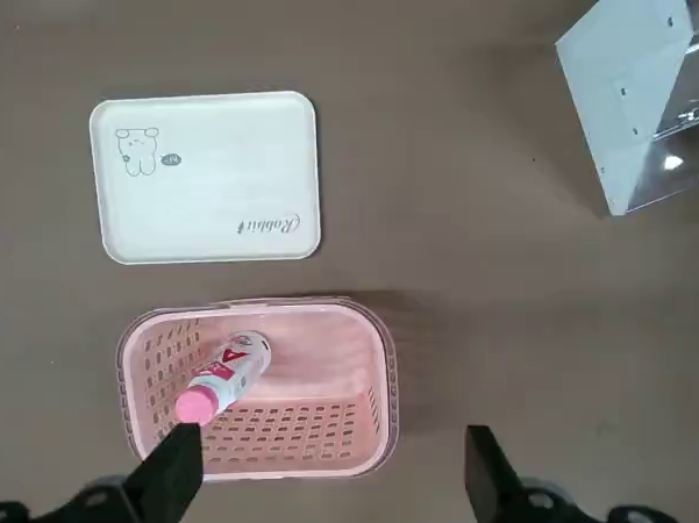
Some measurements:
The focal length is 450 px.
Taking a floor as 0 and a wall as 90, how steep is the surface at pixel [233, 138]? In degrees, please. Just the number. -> 1
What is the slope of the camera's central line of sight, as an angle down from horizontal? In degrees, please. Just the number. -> 83
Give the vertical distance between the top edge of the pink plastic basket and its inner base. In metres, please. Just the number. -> 0.17
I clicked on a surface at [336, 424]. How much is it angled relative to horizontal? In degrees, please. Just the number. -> 83
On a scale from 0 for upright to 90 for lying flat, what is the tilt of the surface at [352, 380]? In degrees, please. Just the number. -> 86
